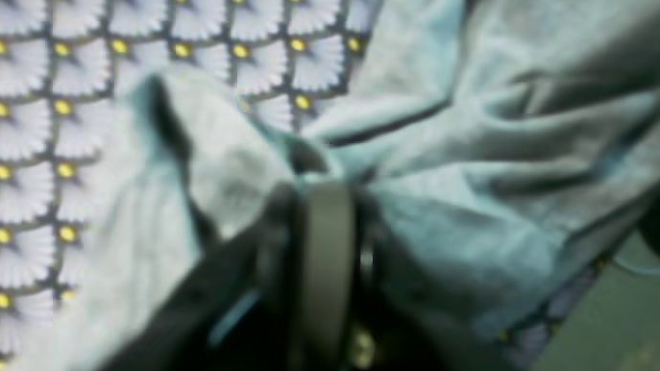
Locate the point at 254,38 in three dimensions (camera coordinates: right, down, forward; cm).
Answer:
(-3.5, -6.6, 24.7)

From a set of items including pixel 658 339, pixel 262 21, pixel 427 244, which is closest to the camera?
pixel 427 244

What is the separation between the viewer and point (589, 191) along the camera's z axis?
215 mm

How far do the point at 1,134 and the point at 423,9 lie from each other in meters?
0.189

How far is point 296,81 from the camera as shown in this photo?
244 mm

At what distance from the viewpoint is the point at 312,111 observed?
24.1 centimetres

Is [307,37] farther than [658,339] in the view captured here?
No

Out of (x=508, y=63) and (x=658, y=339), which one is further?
(x=658, y=339)

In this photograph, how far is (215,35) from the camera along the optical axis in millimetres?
245

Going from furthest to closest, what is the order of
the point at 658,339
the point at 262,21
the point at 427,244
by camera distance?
1. the point at 658,339
2. the point at 262,21
3. the point at 427,244

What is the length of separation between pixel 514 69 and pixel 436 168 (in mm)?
48

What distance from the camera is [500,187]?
8.18 inches

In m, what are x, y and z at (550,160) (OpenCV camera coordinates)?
(0.086, -0.009, 0.211)

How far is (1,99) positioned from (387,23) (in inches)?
6.76

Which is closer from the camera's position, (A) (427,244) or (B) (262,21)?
(A) (427,244)

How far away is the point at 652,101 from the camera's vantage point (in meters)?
0.212

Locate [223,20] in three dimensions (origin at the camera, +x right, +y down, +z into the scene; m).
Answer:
(-0.049, -0.074, 0.247)

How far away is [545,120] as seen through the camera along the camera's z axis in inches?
8.11

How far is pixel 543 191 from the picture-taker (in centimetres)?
21.2

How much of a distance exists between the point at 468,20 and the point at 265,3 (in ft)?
0.299

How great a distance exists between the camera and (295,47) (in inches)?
9.75

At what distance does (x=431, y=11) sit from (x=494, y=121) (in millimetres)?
57

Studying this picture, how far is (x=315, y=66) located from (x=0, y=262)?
0.530ft
